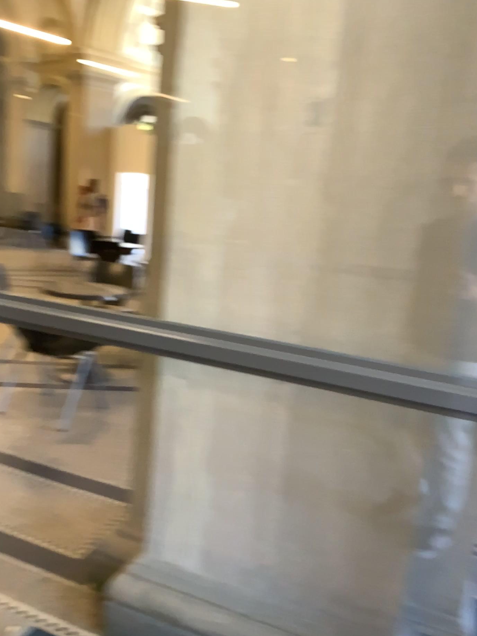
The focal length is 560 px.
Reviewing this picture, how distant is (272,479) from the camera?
5.54 feet

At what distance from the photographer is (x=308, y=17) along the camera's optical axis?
4.75 ft

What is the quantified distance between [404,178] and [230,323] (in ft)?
2.06

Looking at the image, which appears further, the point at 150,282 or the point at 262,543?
the point at 150,282

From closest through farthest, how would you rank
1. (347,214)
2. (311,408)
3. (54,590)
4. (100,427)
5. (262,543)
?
1. (347,214)
2. (311,408)
3. (262,543)
4. (54,590)
5. (100,427)

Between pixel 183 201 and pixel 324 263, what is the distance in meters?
0.46

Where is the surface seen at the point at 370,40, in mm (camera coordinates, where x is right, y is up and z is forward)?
(332, 696, 1400)

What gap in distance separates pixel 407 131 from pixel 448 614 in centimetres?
144

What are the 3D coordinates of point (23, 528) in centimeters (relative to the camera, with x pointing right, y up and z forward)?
(-94, -92, 245)

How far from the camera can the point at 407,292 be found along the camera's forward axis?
1.46 meters

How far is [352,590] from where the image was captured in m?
1.64

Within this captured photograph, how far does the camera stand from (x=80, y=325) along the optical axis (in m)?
1.37

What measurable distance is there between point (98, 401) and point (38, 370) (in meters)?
0.62

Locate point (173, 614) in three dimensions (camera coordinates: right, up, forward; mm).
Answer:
(-207, -943, 1783)

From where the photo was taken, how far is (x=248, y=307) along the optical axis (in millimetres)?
1632

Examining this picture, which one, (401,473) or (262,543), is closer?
(401,473)

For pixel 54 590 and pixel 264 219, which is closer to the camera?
pixel 264 219

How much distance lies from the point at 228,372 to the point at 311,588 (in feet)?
2.29

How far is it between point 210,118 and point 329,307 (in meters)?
0.63

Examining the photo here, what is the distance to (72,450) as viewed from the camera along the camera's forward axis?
125 inches

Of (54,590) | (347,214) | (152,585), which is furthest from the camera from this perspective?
(54,590)

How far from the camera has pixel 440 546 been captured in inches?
67.2

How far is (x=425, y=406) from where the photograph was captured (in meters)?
1.10
